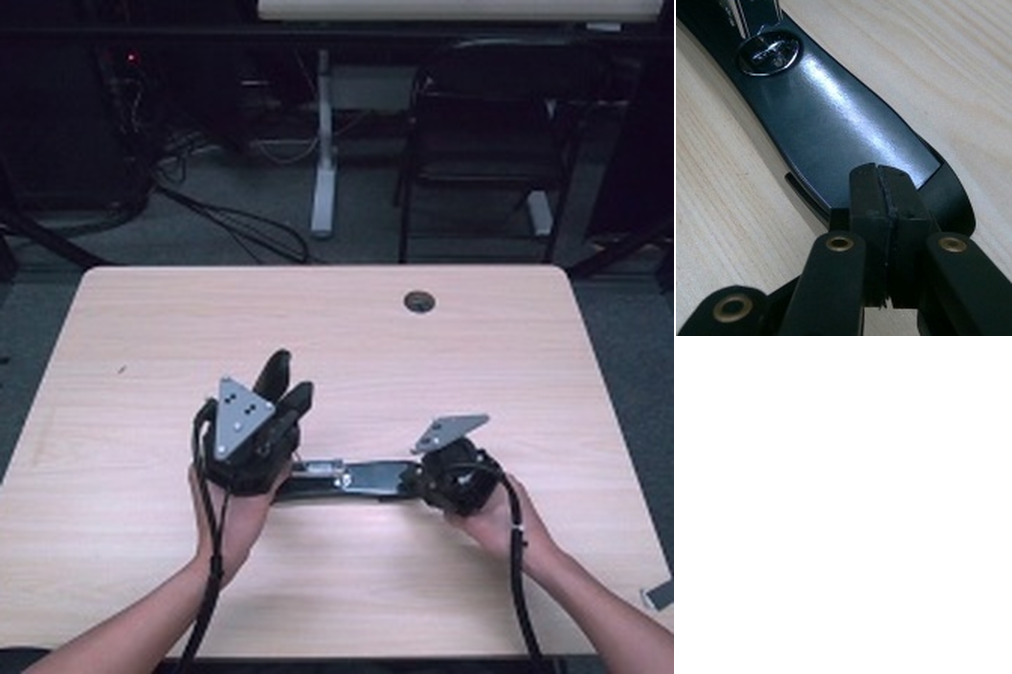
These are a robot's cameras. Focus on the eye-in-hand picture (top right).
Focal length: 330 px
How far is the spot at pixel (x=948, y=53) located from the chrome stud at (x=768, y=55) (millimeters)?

86

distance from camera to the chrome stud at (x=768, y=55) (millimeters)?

139

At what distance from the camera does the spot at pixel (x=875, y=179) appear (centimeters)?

9.0

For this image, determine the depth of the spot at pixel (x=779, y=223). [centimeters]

12.6

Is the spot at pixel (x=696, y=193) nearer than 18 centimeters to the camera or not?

yes

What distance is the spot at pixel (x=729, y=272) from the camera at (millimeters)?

119

